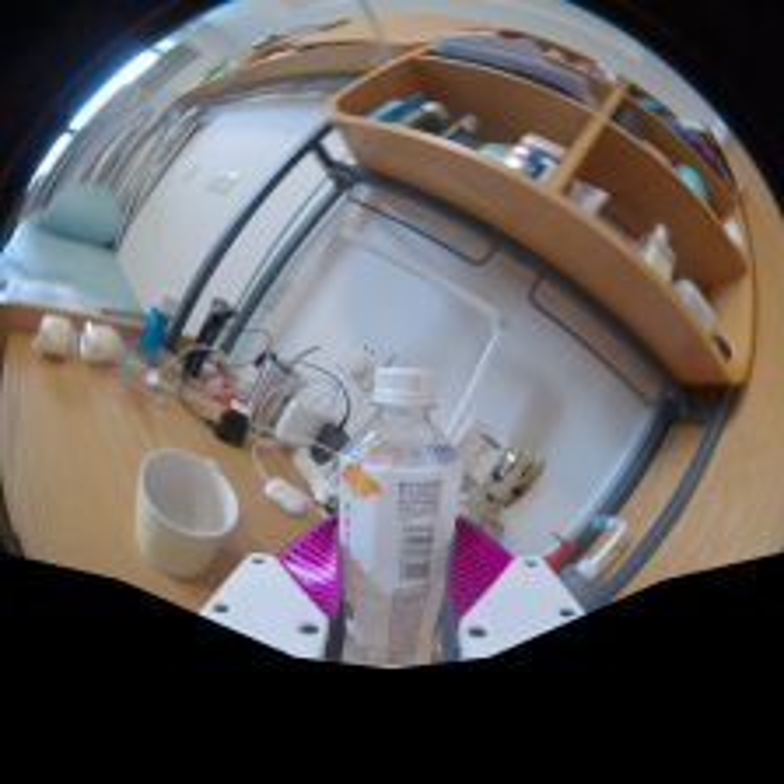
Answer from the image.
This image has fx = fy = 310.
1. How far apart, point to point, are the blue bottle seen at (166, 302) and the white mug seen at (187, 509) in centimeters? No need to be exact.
About 32cm
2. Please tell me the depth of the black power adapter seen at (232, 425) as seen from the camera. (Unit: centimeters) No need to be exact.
About 40cm
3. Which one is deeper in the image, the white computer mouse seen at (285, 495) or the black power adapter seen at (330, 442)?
The black power adapter
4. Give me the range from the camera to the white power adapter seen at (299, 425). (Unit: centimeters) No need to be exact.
About 47cm
